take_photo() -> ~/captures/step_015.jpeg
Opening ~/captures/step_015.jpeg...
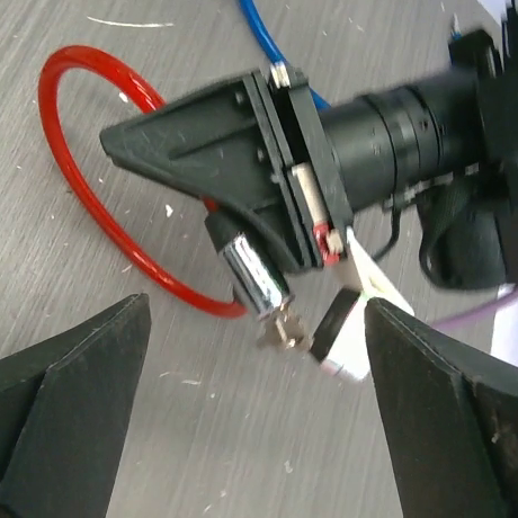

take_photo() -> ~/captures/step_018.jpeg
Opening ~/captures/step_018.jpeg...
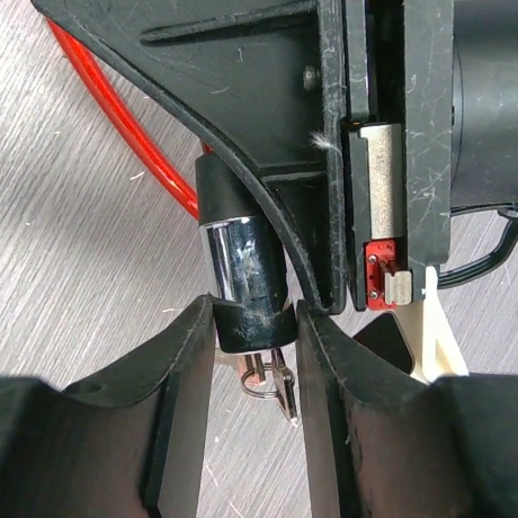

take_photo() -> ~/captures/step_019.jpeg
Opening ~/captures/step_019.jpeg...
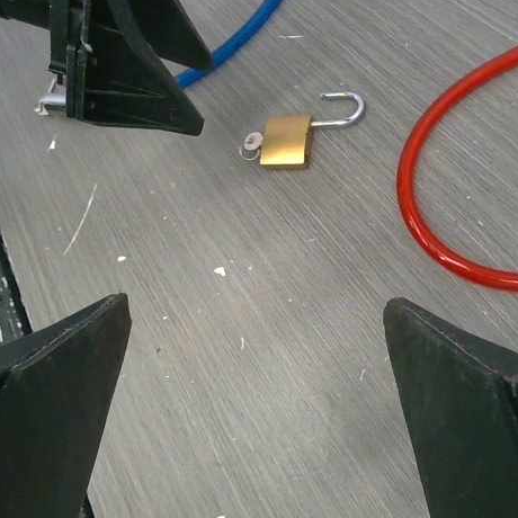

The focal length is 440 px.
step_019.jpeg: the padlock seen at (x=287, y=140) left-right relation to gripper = right
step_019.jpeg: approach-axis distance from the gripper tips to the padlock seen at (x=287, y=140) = 0.231m
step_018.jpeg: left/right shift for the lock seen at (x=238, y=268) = left by 0.005m
